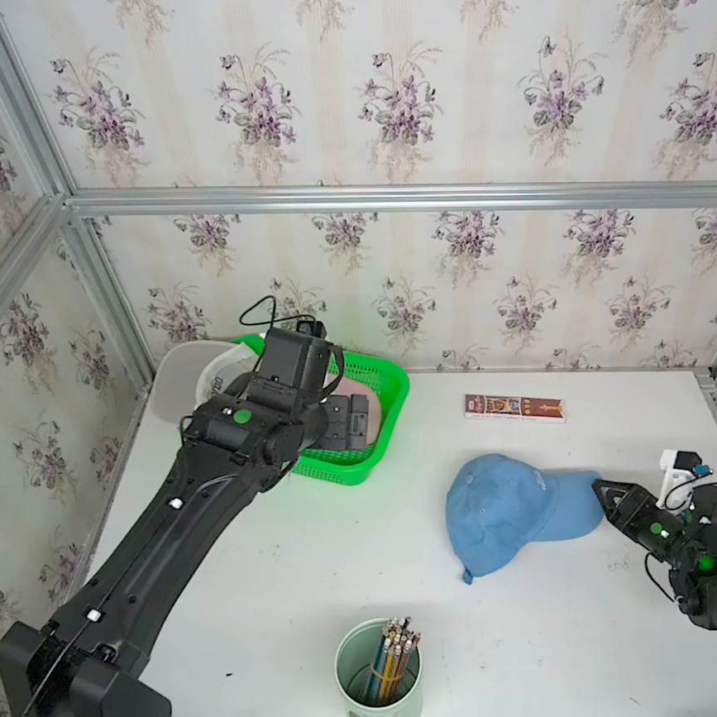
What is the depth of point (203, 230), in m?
1.033
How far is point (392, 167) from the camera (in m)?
0.964
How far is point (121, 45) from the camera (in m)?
0.817
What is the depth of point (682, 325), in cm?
120.1
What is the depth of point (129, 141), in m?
0.915
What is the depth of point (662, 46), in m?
0.839
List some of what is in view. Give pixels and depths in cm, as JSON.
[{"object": "coloured pencils bundle", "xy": [400, 638], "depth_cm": 69.9}]
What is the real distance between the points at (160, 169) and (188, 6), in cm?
23.7
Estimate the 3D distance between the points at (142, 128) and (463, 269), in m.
0.557
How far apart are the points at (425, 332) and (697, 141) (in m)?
0.556
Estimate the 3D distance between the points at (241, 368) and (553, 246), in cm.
61.2
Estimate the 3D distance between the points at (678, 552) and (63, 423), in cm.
95.5
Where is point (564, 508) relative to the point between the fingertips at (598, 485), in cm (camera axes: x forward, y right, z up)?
-0.1, -5.2, -3.4
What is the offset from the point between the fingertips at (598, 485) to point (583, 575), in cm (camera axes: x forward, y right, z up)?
0.1, -2.2, -13.6
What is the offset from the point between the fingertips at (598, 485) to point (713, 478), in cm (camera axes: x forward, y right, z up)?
-10.4, 12.3, 2.0
